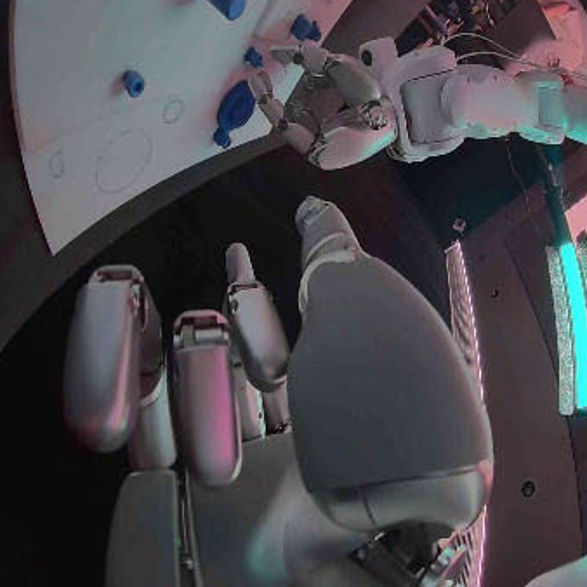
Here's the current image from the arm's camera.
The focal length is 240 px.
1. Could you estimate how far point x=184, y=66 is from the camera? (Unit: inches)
6.3 inches
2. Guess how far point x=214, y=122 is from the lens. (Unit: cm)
26.1 centimeters
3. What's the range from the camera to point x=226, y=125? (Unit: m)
0.265 meters
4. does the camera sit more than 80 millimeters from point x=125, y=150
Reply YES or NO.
YES
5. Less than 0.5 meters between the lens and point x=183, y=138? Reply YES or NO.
YES
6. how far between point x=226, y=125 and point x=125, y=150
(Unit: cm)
13.3 centimeters
